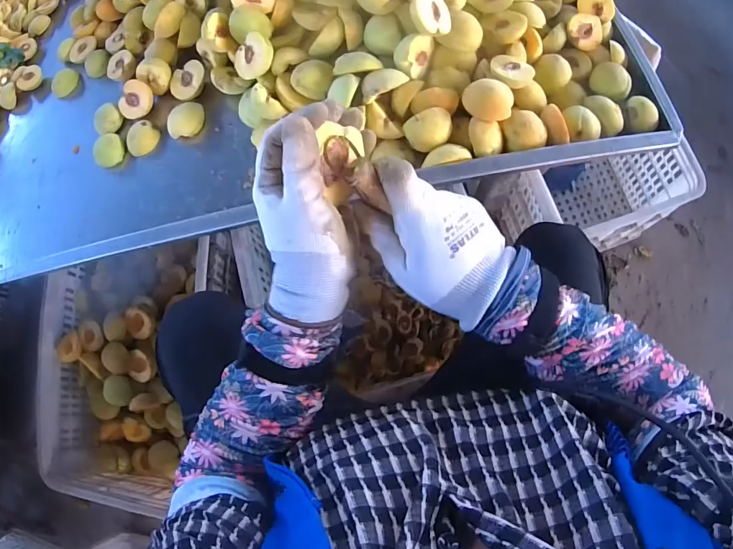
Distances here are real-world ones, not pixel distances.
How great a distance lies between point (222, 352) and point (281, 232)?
24.8 centimetres

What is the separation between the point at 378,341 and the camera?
71.1 centimetres

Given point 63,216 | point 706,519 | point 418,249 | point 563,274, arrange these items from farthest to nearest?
point 63,216, point 563,274, point 418,249, point 706,519

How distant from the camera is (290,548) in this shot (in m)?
0.223

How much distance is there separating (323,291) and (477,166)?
0.260m

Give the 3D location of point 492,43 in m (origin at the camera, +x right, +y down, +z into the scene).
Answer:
(0.165, -0.295, 0.496)

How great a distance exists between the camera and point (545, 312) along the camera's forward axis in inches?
12.47

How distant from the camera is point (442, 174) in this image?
46.7cm

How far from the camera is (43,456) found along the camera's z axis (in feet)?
1.977

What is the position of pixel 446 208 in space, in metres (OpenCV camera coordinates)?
(0.056, -0.046, 0.304)

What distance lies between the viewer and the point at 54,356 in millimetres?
670

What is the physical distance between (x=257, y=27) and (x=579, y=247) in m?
0.497

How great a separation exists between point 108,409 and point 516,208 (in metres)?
0.850

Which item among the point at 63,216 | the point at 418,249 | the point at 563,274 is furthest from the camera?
the point at 63,216

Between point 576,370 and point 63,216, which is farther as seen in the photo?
point 63,216

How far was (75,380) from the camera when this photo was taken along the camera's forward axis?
0.713m

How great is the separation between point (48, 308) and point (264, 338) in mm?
629

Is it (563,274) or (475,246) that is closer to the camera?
(475,246)

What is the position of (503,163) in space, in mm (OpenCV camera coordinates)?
(156, -124, 473)

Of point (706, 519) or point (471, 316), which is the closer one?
point (706, 519)

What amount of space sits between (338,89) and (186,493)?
45.2 centimetres

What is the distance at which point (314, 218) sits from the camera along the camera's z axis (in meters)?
0.279

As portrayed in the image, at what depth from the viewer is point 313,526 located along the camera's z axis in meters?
0.229
